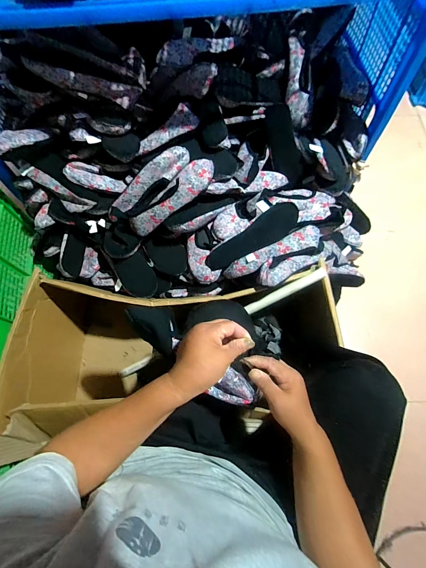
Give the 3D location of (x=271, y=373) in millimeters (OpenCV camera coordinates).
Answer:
(86, 132, 420)

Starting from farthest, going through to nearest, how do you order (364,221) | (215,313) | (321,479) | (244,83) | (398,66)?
(364,221) → (244,83) → (398,66) → (215,313) → (321,479)

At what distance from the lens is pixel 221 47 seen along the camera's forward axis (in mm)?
775

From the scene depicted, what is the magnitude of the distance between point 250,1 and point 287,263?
49.5cm

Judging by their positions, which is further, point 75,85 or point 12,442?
point 75,85

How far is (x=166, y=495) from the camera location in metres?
0.321

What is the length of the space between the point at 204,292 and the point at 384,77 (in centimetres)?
70.3

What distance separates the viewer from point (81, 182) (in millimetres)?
733

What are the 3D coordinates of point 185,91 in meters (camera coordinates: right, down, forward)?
(-0.073, -0.512, 0.777)

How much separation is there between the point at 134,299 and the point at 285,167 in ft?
1.875

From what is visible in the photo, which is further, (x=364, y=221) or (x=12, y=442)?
(x=364, y=221)

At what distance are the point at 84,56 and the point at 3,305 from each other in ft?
2.153

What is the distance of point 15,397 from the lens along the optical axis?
2.119 feet

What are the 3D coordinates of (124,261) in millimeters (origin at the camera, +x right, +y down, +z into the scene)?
(-247, -61, 801)

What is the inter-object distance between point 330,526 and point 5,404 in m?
0.659

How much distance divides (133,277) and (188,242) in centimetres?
18.1

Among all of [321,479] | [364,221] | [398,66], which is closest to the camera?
[321,479]

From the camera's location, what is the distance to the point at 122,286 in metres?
0.795

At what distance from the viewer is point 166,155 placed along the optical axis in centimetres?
69.5

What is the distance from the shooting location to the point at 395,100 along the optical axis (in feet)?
2.366

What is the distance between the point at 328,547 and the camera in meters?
0.363

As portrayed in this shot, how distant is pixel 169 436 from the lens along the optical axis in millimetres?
465

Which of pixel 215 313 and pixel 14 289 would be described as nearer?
pixel 215 313
